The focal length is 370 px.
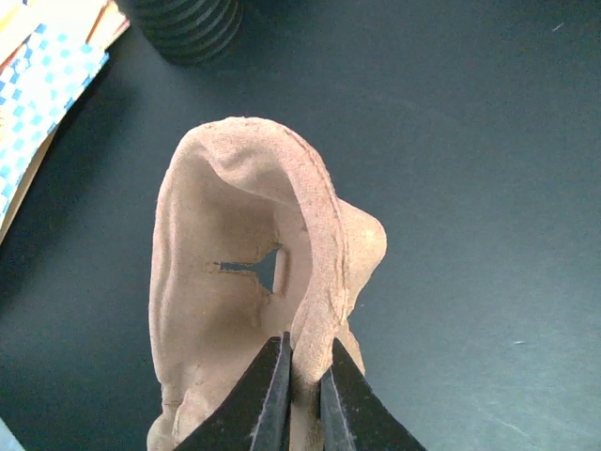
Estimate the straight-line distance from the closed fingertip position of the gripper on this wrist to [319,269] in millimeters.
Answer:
29

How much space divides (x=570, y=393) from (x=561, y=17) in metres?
0.244

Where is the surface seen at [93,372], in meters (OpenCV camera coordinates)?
(-0.156, 0.108, 0.272)

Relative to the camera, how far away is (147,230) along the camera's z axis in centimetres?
28.8

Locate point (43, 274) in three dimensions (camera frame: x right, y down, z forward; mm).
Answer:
(-214, 39, 301)

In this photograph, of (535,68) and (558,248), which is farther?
(535,68)

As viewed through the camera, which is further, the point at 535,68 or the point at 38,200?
the point at 38,200

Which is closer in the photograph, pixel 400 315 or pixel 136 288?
pixel 400 315

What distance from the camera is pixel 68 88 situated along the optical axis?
0.291 m

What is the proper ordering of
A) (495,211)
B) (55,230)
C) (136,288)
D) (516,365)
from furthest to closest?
(55,230)
(136,288)
(495,211)
(516,365)

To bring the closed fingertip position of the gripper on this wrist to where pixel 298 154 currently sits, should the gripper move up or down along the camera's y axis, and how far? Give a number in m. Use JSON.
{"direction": "up", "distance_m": 0.050}

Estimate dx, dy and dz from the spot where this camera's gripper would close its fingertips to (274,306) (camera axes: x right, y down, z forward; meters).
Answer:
(-0.012, 0.000, 0.059)

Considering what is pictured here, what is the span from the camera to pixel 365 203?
0.254m

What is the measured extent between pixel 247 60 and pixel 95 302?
22.8cm

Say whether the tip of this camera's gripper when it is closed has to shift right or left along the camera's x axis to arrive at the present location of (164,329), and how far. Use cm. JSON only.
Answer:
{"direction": "left", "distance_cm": 5.1}

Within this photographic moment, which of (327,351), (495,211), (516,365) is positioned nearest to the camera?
(327,351)

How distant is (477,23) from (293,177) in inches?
10.27

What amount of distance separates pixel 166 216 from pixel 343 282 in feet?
0.240

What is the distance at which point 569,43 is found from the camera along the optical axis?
0.246 m

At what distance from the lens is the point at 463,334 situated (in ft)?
0.728

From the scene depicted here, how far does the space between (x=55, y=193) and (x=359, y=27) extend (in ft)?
0.951

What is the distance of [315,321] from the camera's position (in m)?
0.080

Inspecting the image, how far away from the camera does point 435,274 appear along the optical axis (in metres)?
0.233

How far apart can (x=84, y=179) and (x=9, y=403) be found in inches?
7.23

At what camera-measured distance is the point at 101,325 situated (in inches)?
10.96

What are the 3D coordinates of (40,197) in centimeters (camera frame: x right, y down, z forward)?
(-22.9, -2.6, 32.0)

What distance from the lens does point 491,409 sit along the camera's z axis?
0.210m
